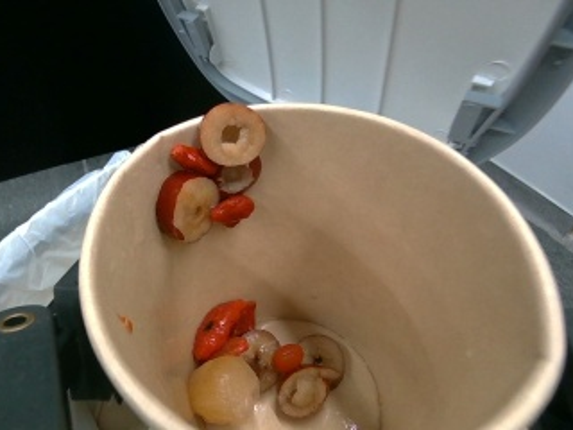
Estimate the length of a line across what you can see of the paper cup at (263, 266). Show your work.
Physical size ≈ 8.2 cm
Edge pixels: (79, 266), (548, 266)
Size in pixels = 548 − 79 = 469 px
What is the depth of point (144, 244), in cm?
9.3
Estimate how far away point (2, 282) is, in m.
0.188
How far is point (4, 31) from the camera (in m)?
0.837
